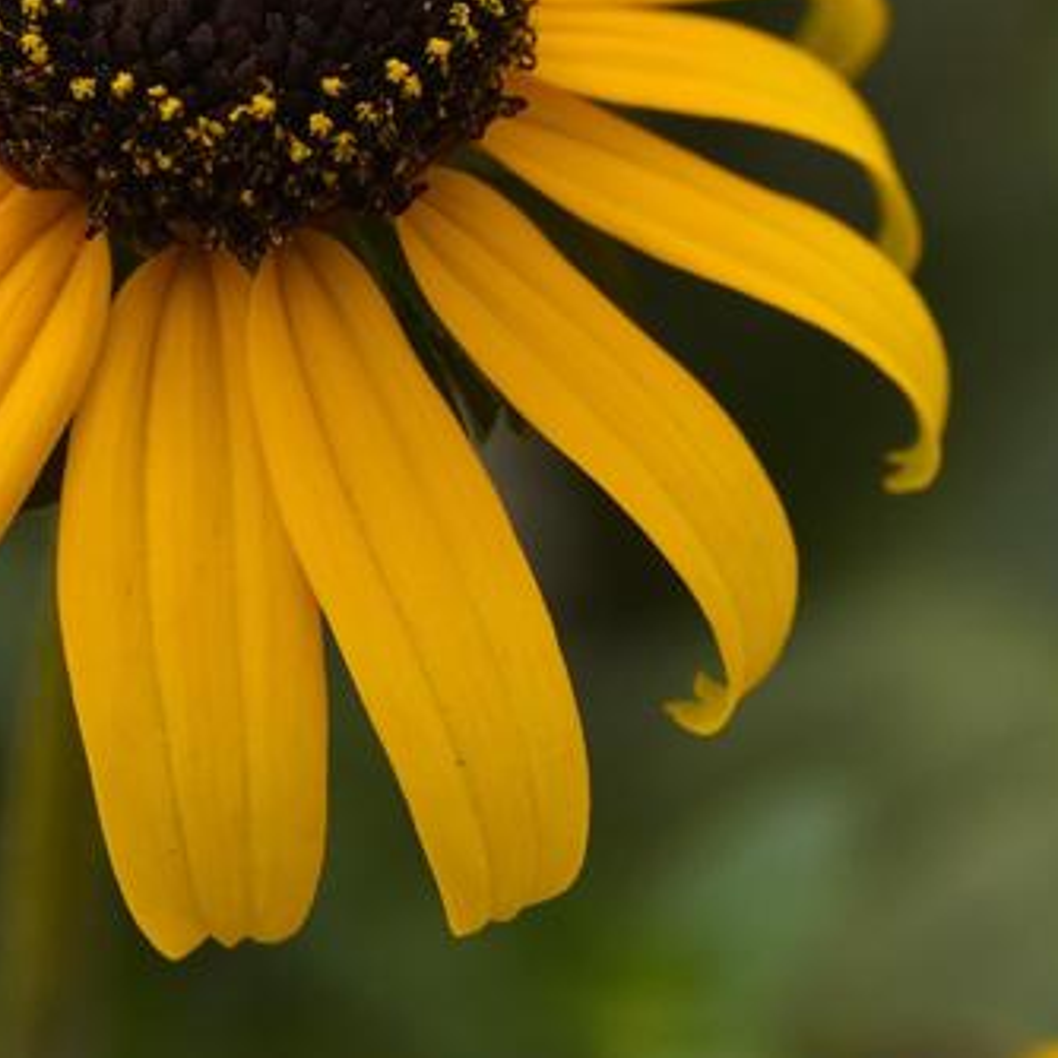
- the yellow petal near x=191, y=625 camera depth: 16.9 cm
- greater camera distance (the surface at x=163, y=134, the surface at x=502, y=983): the surface at x=502, y=983
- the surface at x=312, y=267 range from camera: 17.5 cm
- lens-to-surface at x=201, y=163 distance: 17.1 cm
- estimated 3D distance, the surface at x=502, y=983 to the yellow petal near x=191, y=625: 7.7 cm
